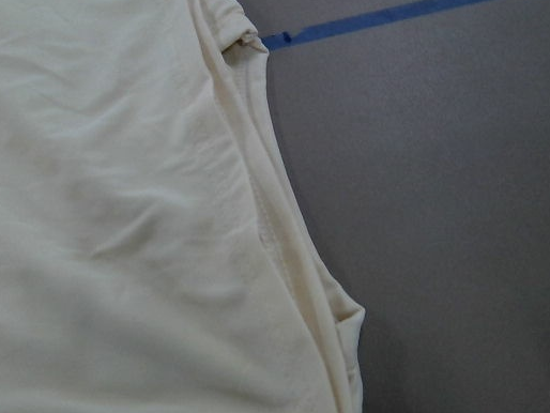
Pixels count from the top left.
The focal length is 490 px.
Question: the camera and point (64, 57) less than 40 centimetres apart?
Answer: Yes

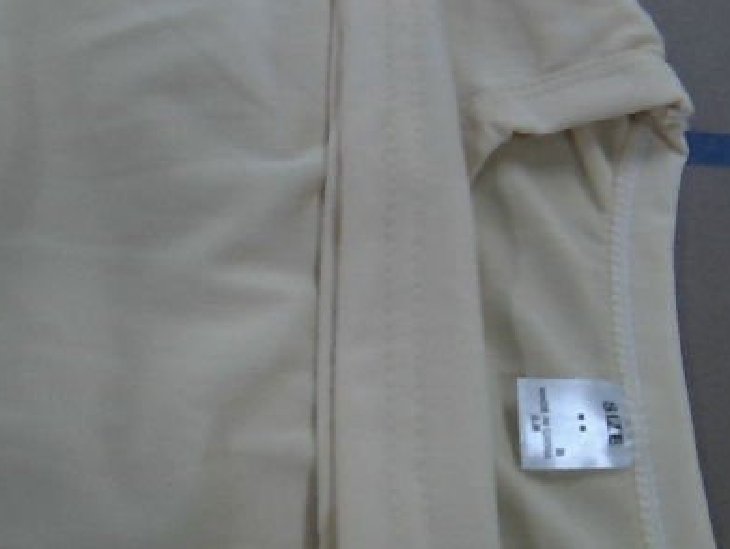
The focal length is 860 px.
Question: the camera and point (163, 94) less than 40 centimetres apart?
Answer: Yes

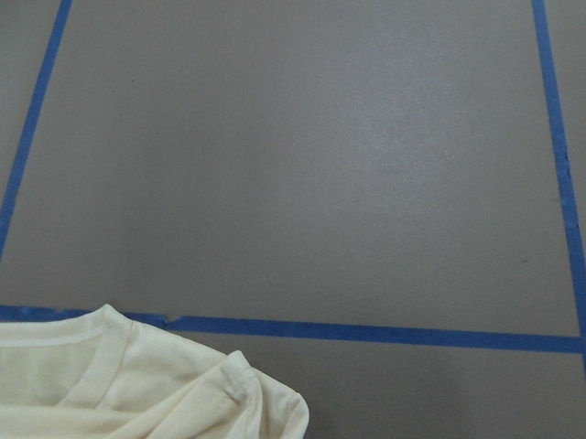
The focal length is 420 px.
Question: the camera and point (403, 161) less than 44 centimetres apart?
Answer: Yes

